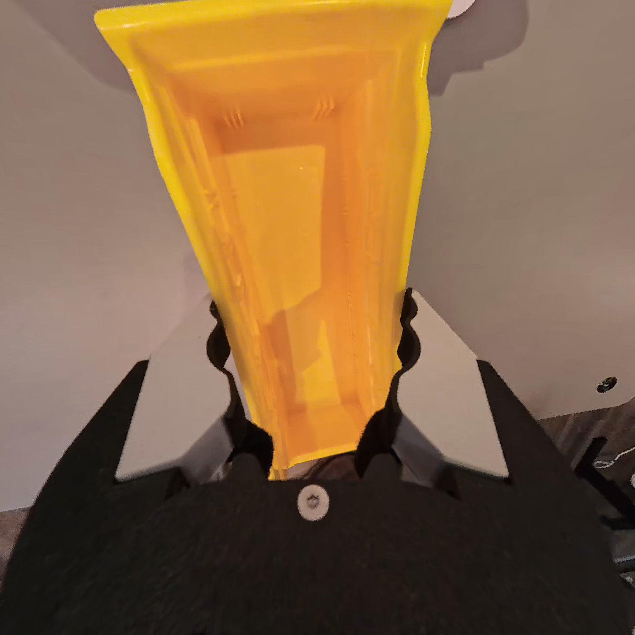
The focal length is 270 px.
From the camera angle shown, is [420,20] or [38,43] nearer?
[420,20]

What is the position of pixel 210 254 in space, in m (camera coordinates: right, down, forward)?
(-0.047, -0.028, 0.118)

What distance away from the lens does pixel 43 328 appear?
0.977ft

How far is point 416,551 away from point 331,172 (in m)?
0.196

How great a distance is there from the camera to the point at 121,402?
0.239 feet

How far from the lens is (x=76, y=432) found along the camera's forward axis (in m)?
0.370

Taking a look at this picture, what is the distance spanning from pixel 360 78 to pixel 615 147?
1.132 feet

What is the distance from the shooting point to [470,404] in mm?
73

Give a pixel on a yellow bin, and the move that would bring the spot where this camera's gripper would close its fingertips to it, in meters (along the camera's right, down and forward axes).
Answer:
(292, 213), offset (-0.018, -0.061, 0.040)

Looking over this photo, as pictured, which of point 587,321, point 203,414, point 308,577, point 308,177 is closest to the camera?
point 308,577

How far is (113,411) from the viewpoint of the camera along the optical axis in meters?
0.071

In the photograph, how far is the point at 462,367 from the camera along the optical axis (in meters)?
0.085

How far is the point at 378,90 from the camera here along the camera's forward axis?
0.124 m

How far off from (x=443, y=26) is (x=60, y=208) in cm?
37.6

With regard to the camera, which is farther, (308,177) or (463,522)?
(308,177)

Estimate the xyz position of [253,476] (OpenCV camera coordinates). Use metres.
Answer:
(-0.014, 0.034, 0.057)

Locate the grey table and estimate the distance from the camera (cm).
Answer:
(68, 206), 24.8 cm

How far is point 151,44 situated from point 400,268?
0.127m

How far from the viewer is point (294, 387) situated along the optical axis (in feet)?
0.883
